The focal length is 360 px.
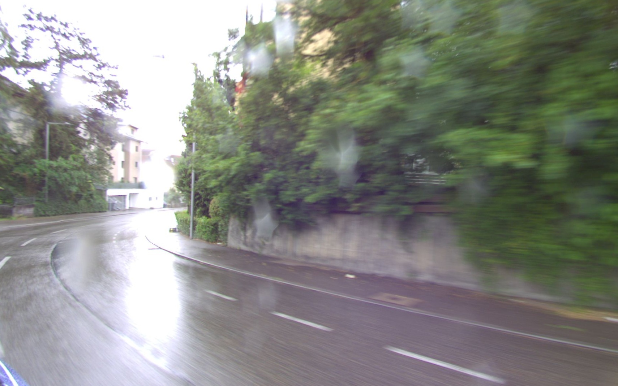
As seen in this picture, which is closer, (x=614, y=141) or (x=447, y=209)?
(x=614, y=141)

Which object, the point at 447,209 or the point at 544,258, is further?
the point at 447,209

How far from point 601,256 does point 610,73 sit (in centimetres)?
257

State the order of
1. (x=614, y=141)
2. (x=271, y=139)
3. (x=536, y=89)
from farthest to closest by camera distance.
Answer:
1. (x=271, y=139)
2. (x=536, y=89)
3. (x=614, y=141)

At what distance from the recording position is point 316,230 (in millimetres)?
9431

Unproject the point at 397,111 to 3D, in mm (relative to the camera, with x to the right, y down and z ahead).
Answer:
(1508, -1358, 6219)

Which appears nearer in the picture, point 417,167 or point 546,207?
point 546,207

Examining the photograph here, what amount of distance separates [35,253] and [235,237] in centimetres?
601

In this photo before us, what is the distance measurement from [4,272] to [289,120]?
25.0 ft

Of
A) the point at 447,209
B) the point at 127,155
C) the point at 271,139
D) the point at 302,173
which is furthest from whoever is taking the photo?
the point at 127,155

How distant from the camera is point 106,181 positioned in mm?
44942

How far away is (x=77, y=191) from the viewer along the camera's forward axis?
121 ft

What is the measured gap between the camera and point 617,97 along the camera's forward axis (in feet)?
14.3

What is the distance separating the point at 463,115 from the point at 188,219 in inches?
606

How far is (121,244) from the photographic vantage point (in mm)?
12855

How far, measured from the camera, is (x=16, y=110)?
36461mm

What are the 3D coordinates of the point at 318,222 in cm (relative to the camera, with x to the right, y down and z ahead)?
(26, 74, 928)

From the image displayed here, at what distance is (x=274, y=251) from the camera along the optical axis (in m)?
10.8

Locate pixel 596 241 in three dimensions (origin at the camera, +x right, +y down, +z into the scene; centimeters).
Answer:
(399, 66, 512)

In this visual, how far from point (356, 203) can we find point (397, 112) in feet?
9.09

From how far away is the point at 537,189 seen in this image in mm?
5724

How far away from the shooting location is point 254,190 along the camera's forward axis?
33.9 ft

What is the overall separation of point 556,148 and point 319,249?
223 inches
